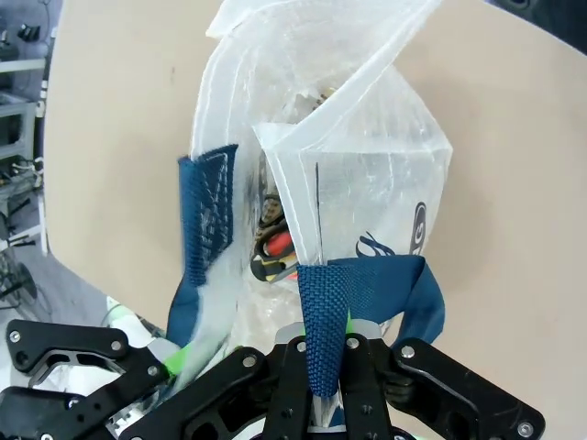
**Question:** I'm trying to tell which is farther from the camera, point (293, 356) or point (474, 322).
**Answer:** From the camera's viewpoint, the farther of point (293, 356) and point (474, 322) is point (474, 322).

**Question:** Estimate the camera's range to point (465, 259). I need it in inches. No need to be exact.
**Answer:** The range from the camera to point (465, 259) is 13 in.

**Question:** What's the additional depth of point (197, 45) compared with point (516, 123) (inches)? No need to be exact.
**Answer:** Behind point (516, 123), at a greater camera distance, sits point (197, 45), by 4 in.

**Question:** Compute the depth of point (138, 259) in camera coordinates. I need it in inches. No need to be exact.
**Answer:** The camera is separated from point (138, 259) by 20 in.

